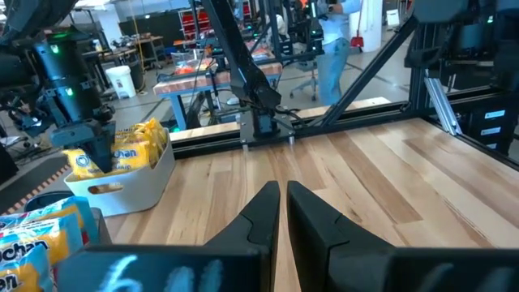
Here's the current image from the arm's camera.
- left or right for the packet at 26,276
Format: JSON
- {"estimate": "left"}
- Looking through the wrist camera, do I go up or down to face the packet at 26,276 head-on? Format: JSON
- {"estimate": "down"}
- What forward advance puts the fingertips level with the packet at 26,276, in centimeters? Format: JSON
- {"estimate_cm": 8.1}
